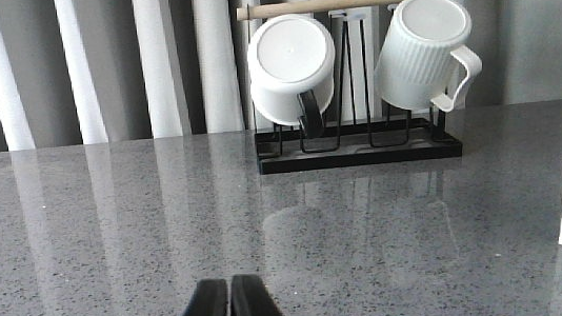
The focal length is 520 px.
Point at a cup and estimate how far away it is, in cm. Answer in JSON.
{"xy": [423, 50], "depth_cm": 50.3}
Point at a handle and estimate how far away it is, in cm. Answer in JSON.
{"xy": [467, 58], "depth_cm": 49.7}
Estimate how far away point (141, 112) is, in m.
0.786
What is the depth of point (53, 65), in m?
0.755
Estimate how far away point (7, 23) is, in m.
0.712
